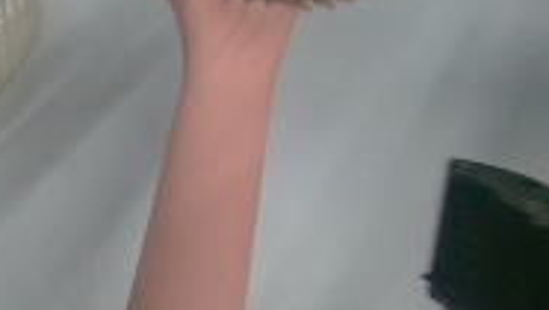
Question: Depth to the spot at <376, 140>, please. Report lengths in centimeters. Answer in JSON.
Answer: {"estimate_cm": 26.2}

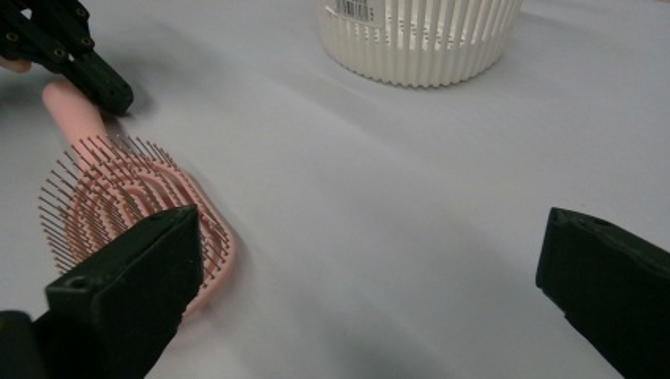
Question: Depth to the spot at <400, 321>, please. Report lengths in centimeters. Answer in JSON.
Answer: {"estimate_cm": 14.8}

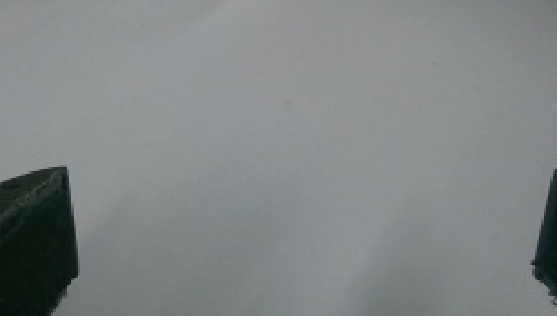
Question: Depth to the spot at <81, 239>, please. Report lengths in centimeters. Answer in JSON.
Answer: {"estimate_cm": 15.3}

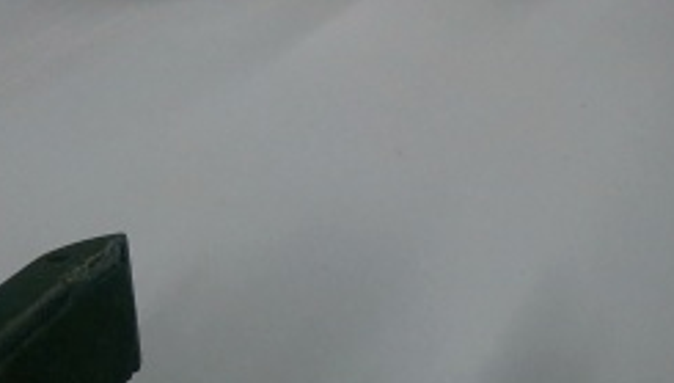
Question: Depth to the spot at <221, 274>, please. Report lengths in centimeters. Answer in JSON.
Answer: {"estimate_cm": 16.3}

